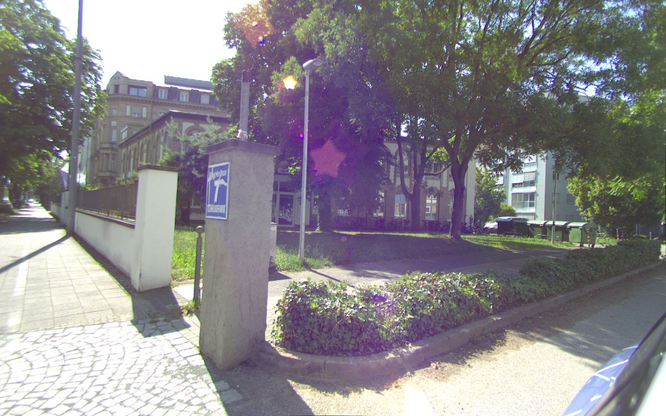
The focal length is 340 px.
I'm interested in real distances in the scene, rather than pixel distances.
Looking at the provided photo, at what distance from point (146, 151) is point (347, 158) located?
81.4 ft

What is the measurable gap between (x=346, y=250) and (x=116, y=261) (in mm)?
5837

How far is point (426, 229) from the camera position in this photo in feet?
79.9

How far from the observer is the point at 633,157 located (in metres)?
10.5

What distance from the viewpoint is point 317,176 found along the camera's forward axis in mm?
14155

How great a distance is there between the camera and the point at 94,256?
8754mm

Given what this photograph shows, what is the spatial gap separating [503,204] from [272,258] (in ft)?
171

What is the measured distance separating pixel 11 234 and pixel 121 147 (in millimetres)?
29435

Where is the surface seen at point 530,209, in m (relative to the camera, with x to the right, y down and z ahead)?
(30.78, 0.75, 52.44)

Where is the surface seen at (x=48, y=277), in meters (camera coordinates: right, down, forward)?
(-5.04, 1.27, 6.19)

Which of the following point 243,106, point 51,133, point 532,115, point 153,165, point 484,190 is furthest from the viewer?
point 484,190

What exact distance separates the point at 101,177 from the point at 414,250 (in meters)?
50.5

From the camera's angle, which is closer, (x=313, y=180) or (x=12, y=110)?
(x=313, y=180)

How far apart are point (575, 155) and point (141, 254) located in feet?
40.0

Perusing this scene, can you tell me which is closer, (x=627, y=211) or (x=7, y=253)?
(x=7, y=253)

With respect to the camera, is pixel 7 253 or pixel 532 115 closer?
pixel 532 115

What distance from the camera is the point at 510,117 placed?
7777mm

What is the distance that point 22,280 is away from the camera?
5.93 metres

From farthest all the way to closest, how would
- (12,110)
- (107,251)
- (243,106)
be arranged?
1. (12,110)
2. (107,251)
3. (243,106)

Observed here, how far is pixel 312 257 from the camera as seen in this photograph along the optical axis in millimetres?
8357

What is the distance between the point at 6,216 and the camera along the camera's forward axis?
978 inches

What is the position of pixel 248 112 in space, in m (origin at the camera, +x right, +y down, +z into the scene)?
(-0.79, -0.86, 3.37)

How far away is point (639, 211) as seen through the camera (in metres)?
31.6
